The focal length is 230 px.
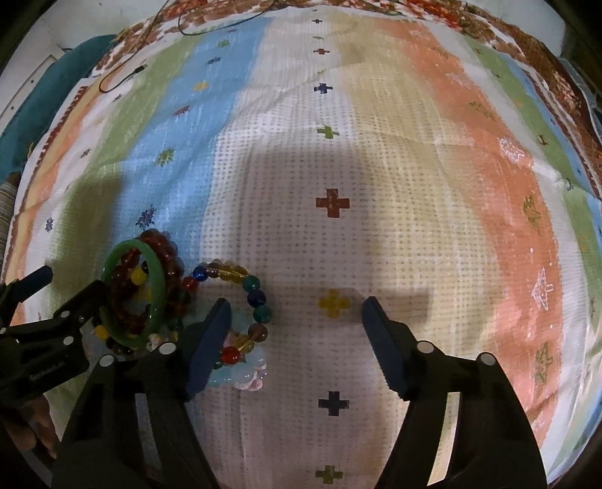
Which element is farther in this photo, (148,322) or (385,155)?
(385,155)

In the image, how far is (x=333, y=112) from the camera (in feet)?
0.524

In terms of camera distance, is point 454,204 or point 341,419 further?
point 454,204

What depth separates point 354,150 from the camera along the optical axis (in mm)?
148

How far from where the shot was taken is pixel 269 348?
0.115 meters

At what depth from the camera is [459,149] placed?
14.6 cm

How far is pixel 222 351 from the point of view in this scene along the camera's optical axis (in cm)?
10.0

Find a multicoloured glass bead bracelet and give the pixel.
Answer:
(256,297)

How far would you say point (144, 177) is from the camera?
0.162 meters

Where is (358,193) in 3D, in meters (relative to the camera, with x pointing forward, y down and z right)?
(0.138, -0.033, 0.036)

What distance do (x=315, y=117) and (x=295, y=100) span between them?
0.097 ft

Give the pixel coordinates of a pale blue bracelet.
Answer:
(241, 372)

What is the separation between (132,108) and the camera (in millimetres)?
206

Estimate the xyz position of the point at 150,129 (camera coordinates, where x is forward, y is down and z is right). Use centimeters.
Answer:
(18.3, -12.2, -15.7)

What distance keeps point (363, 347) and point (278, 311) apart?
50mm

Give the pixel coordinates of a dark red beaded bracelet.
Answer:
(166,245)

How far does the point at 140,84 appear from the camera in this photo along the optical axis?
0.226m

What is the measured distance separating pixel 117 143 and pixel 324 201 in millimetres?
250

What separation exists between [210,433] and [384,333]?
0.407 ft

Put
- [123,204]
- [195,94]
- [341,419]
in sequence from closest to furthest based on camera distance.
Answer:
[341,419] → [123,204] → [195,94]
